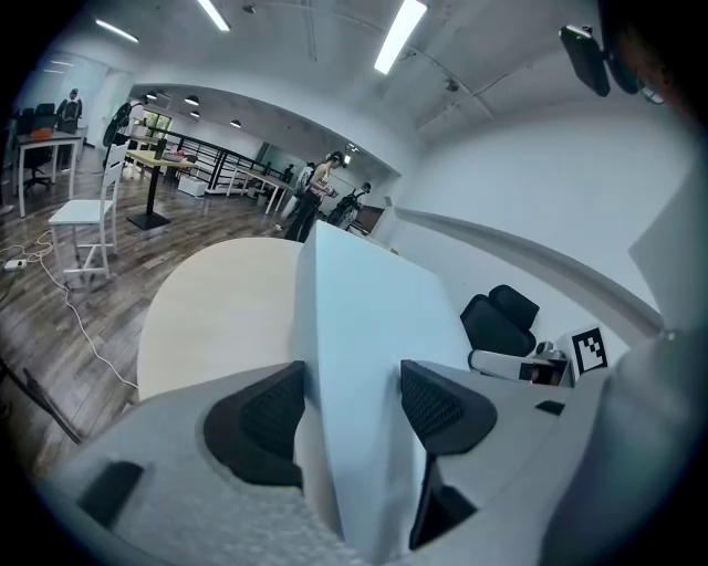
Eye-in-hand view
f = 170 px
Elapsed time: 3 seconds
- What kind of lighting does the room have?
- Bright white ceiling lights
- Find the distance between the table located at (211, 308) and the point at (320, 148).
- around 5.46 meters
- Need to know the nearer one: the table located at (211, 308) or the point at (320, 148).
- the table located at (211, 308)
- How far away does the point at (279, 229) sit from the point where this was shot?
- around 3.02 meters
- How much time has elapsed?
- 3 seconds have elapsed.
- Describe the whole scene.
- A wide, round fisheye view shows a gripper with black pads in front of a large white object beside a round, pale tabletop. Behind it is a large room with white walls, a wood-look floor, tables, chairs and long ceiling lights. Several people are standing in the background.
- Who is nearer to the camera, the point at (258, 211) or the point at (392, 156)?
- the point at (392, 156)
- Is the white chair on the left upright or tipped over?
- Upright
